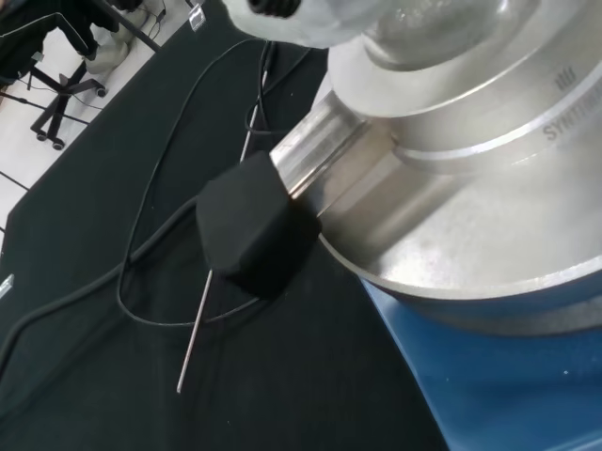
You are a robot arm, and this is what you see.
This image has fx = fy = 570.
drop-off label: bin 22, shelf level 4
What's the depth of the point at (20, 60) in this frame in centimeters? A rough figure will do. Answer in a sentence.
Seen from the camera, the point at (20, 60) lies at a depth of 281 centimetres.
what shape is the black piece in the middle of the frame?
It's a blocky, roughly cube-like shape.
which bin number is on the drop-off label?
bin 22
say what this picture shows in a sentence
A close wrist-camera view of a silver metal device with a black block attached, above a dark surface with cables and a thin rod.
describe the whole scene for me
A large silvery round device fills the upper right, with a blue surface beneath it and a black block sticking out toward the middle. Dark cables and a thin rod lie across a black surface. At the top left there's a pale floor with the wheeled base of a chair.
Which object has the greater depth, the point at (193, 29) or the point at (383, 299)? Answer in a sentence.
In terms of distance to the camera, between the point at (193, 29) and the point at (383, 299) the larger belongs to the point at (193, 29).
Less than 70 centimetres from the camera: is that where the point at (206, 369) is? Yes or no?
Yes
does the thin metal rod seen at (192, 339) sit further than 20 centimetres away from the lens
Yes or no?
Yes
